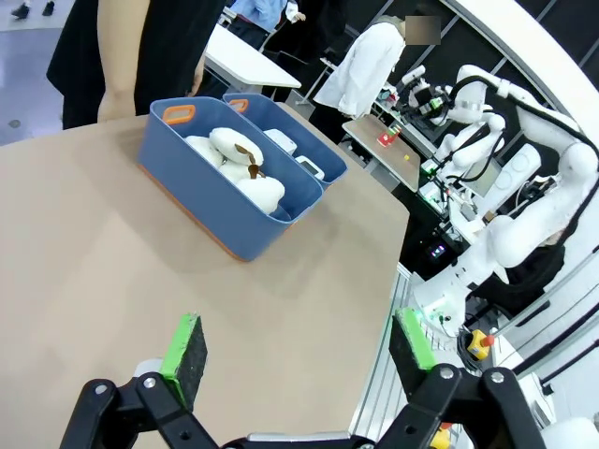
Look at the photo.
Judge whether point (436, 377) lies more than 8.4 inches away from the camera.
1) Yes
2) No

2

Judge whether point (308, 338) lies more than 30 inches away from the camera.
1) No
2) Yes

1

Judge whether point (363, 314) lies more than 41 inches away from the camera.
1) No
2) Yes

1

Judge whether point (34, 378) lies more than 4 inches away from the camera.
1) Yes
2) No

1

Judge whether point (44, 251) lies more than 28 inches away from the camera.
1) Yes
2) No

2

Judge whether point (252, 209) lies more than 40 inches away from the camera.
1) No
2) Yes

1

